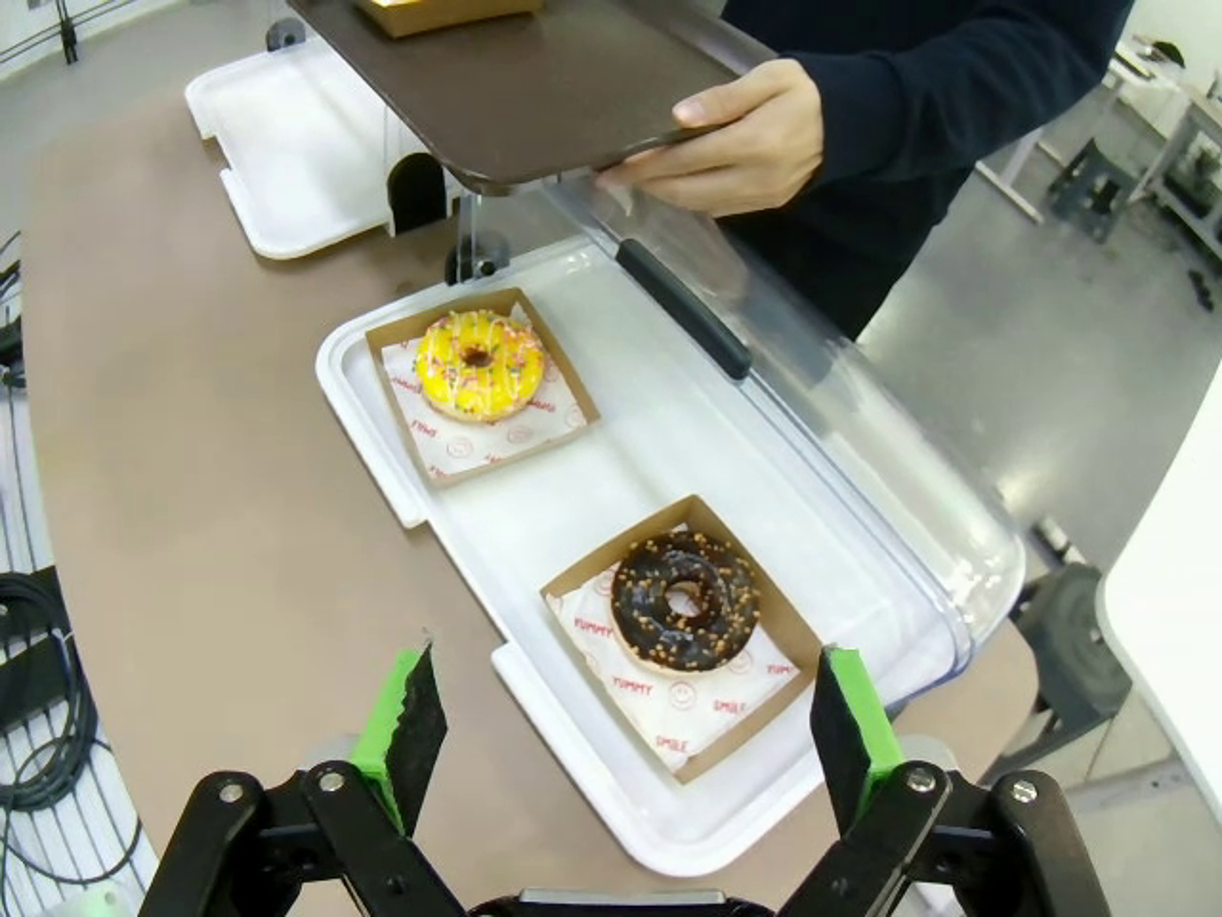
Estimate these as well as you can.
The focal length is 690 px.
Viewed from the camera, which direction does the chocolate donut at (x=690, y=562) move if it trades places with the yellow donut at (x=482, y=363): left or right?
Answer:
left
Name the side of the chocolate donut at (x=690, y=562) where the yellow donut at (x=482, y=363) isn't, left or right.
Answer:
right
